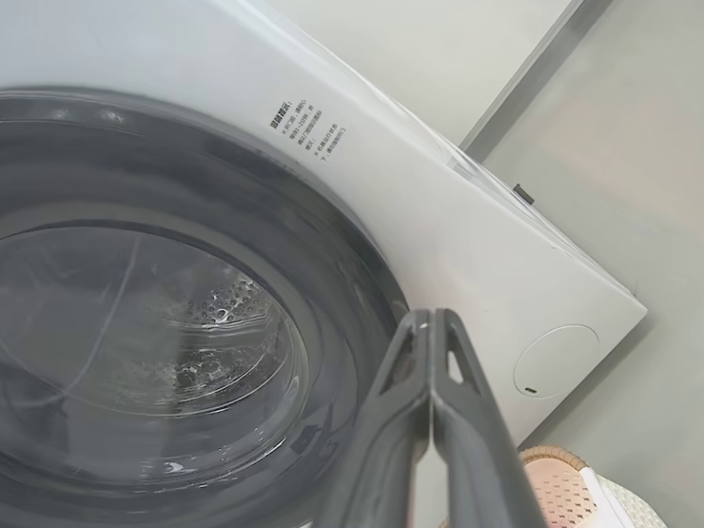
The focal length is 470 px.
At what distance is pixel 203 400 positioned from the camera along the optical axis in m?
0.53

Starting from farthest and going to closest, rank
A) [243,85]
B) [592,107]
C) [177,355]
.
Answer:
1. [592,107]
2. [177,355]
3. [243,85]

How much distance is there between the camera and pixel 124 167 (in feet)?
1.20

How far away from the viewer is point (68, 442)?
1.670ft

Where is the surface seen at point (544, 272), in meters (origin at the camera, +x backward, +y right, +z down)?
(-0.465, 0.201, 0.007)

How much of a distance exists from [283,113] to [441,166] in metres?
0.13

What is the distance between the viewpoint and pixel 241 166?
0.36 m

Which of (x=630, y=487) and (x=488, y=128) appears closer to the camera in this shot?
(x=630, y=487)

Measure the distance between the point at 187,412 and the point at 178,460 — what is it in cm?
5.8

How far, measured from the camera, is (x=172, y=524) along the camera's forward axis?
1.751 ft

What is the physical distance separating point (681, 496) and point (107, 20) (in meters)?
0.63

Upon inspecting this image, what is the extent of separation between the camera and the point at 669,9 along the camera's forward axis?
78.8 cm

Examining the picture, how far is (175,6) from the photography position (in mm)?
341

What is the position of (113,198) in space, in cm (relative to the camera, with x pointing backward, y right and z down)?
(-37.9, -16.6, -4.5)

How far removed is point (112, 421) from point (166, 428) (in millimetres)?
50

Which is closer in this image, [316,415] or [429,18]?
[316,415]

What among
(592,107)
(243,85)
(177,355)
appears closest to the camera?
(243,85)

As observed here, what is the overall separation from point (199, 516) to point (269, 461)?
0.337 feet

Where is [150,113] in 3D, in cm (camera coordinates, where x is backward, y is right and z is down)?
(-34.8, -12.8, -9.7)

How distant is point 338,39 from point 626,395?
2.671 ft

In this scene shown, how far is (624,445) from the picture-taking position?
0.49m

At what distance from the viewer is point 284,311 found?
437 millimetres
